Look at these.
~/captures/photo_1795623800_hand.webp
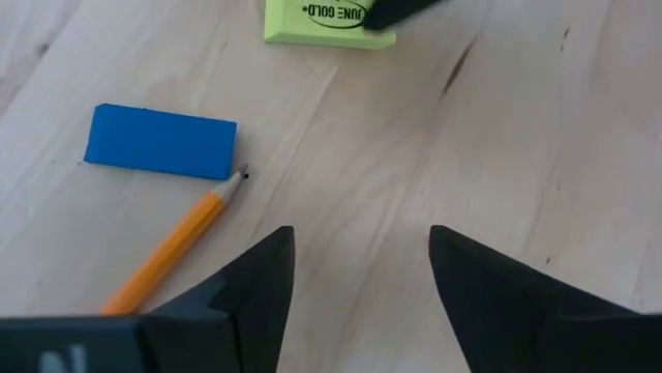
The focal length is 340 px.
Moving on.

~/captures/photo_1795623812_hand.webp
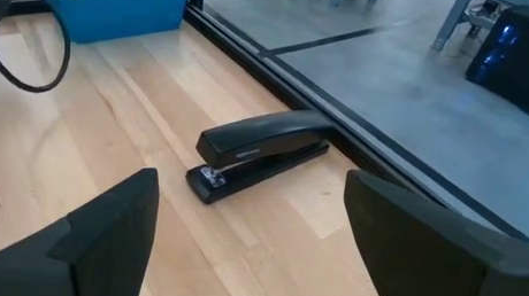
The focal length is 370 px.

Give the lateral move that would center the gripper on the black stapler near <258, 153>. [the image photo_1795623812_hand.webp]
I'd say 0.021 meters right.

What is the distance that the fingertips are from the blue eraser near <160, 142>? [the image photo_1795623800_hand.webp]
It measures 0.076 meters.

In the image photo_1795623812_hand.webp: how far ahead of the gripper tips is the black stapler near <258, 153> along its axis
0.202 meters along the approach axis.

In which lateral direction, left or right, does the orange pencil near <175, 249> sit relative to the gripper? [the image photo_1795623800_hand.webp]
Pretty sure it's left.

